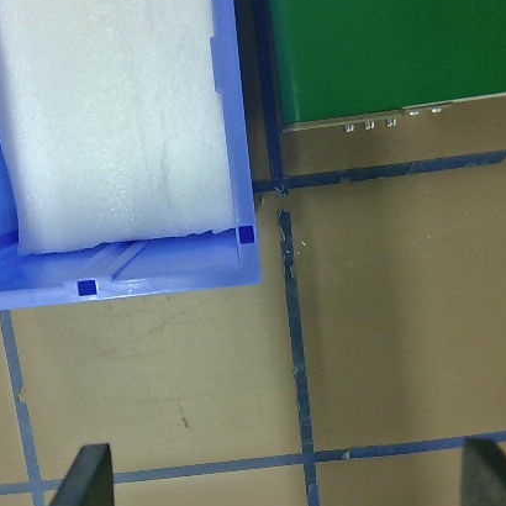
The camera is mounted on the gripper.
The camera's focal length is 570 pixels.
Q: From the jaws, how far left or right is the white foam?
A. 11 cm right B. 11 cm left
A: B. 11 cm left
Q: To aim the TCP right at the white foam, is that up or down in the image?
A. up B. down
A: A. up
